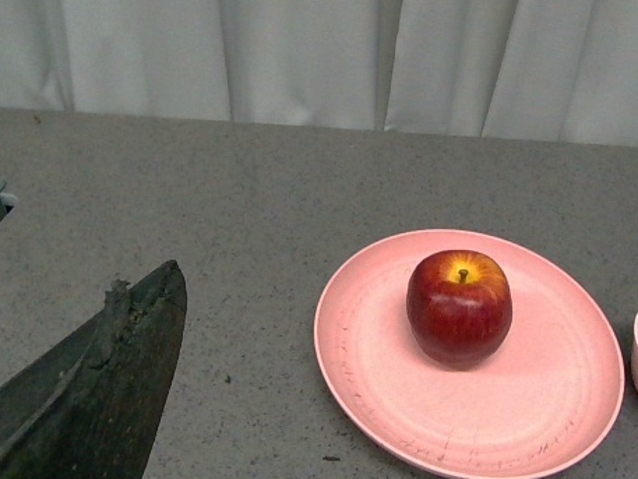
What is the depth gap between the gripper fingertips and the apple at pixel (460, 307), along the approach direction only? 20.5 cm
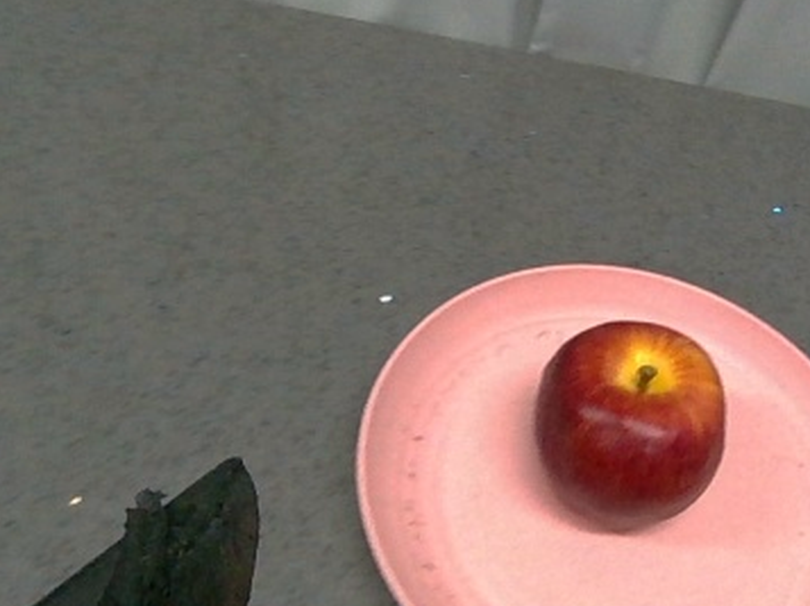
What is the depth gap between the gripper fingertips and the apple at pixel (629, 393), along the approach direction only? 20.2 cm
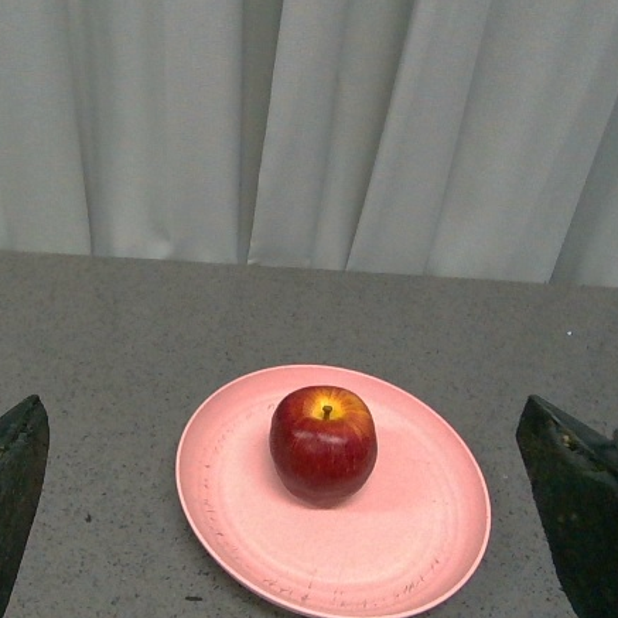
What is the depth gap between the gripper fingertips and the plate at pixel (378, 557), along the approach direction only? 16.9 cm
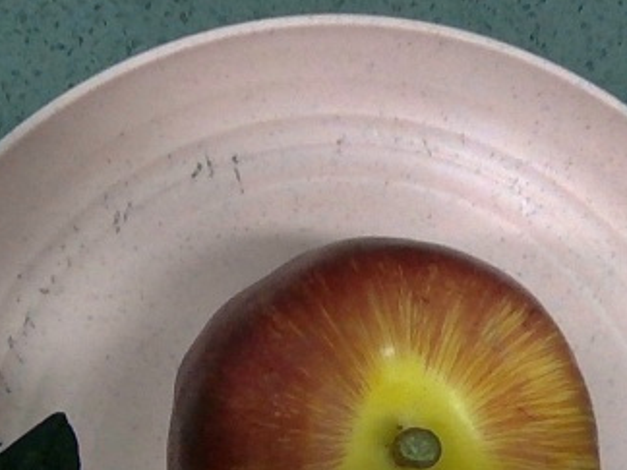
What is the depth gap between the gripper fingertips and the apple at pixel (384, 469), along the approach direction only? 0.7 cm
